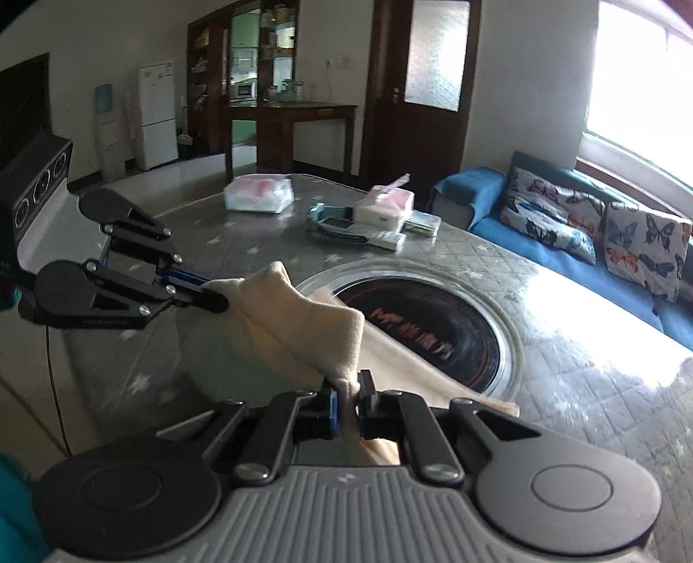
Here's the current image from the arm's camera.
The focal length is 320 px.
**Question:** Work out how far the plastic packet near (259,194) is from the camera's viewpoint.
**Answer:** About 0.607 metres

**Question:** Is it the blue sofa near (534,252) or the round dark inset burner near (438,333) that's closer to the camera?
**Answer:** The round dark inset burner

**Question:** What's the 3D distance the garment near (312,328) to the grey quilted table near (563,389)?
**Answer:** About 0.341 metres

**Question:** Depth of the tissue box near (383,205) from the viewer?
**Answer:** About 0.561 metres

**Question:** Which is the closer of the two, the point at (594,381) or the garment near (312,328)?
**Answer:** The garment near (312,328)

**Question:** Depth of the grey quilted table near (563,389) from the viewer?
**Answer:** About 0.321 metres

**Question:** Which of the point at (248,113) and the point at (608,296) is the camera farther from?
**Answer:** The point at (248,113)

**Question:** Along the viewing direction, how far away is the point at (199,303)?
**Answer:** About 0.223 metres

